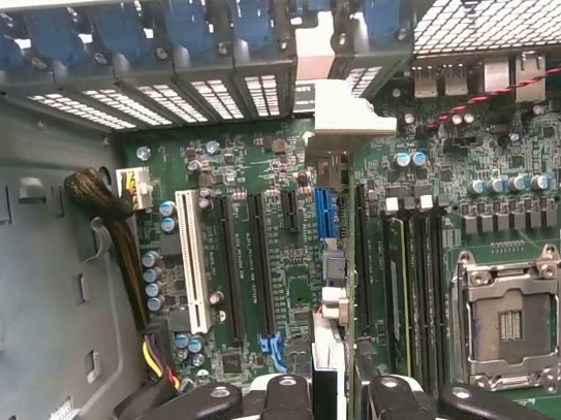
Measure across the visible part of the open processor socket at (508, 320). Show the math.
True span ≈ 8.4 cm
Edge pixels: (508, 263), (510, 388)
Span in the image = √((510 - 508)² + (388 - 263)²) = 125 px
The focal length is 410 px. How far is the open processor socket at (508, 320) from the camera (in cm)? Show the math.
Depth = focal length × true span / span in the image = 410 × 8.4 / 125 = 27.6 cm
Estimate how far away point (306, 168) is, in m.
0.249
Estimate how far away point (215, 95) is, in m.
0.177
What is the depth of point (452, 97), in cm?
24.2
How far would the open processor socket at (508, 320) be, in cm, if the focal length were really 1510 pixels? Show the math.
Depth = focal length × true span / span in the image = 1510 × 8.4 / 125 = 101.5 cm
